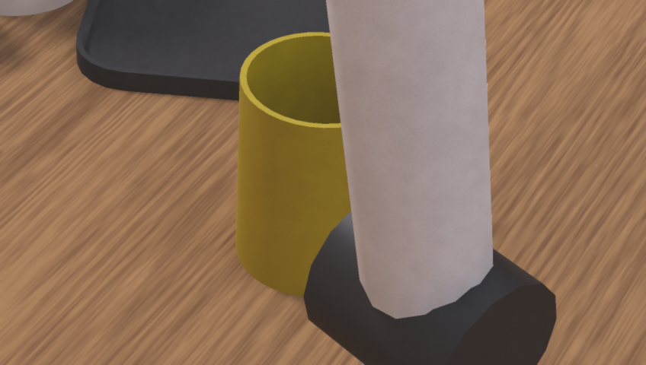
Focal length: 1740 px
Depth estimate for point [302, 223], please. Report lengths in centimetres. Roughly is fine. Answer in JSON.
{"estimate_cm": 80}
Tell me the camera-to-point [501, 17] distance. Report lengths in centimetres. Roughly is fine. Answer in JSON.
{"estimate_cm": 103}
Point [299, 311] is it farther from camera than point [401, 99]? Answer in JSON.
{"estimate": true}
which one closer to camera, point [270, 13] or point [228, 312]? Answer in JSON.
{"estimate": "point [228, 312]"}
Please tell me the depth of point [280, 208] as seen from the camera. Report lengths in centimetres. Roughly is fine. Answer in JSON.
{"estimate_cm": 80}
